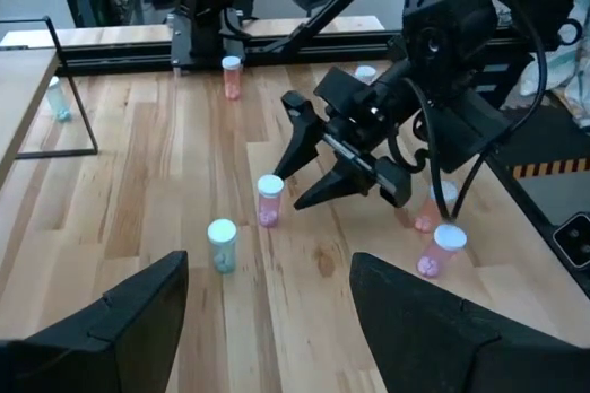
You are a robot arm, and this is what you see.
**Which way must you shift to be aligned with the white cap near 450,236: left or right?
A) left
B) right**
B

**How much approach distance remains between the fingertips and the white cap near 450,236?
A) 20.6 cm
B) 11.1 cm**
A

